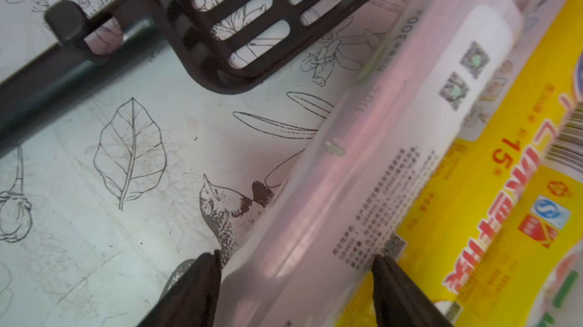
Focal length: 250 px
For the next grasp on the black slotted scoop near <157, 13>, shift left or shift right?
For the black slotted scoop near <157, 13>, it's left.
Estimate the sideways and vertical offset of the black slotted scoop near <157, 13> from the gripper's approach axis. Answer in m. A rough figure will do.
Go 0.06 meters left and 0.08 meters up.
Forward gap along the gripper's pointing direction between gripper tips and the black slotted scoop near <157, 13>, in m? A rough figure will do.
Roughly 0.05 meters.
